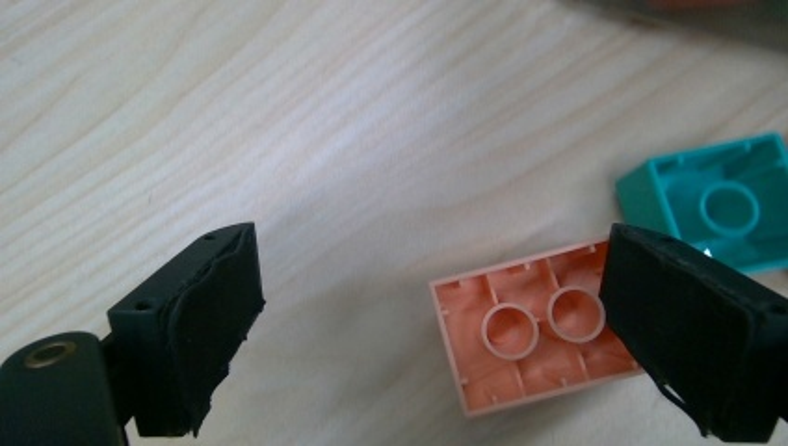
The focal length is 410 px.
In camera coordinates, the upside-down orange brick seen at (530, 339) has a depth of 10.2 cm.
The upside-down orange brick seen at (530, 339) lies at a distance from the upside-down teal brick seen at (722, 199) of about 5.9 cm.
Measured from the camera, the upside-down teal brick seen at (722, 199) is 9.9 cm away.
Side to side, the width of the upside-down orange brick seen at (530, 339) is about 3.9 cm.
